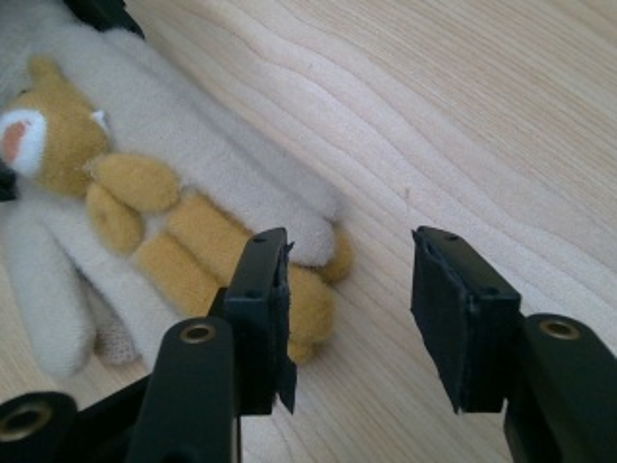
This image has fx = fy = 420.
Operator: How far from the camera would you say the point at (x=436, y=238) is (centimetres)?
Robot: 9.5
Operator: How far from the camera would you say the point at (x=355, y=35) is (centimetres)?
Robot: 19.5
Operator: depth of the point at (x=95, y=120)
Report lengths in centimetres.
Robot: 14.4
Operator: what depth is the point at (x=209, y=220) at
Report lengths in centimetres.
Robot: 14.5
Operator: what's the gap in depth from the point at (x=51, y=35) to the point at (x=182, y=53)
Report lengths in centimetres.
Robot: 4.7
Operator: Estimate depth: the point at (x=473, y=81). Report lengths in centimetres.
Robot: 18.1
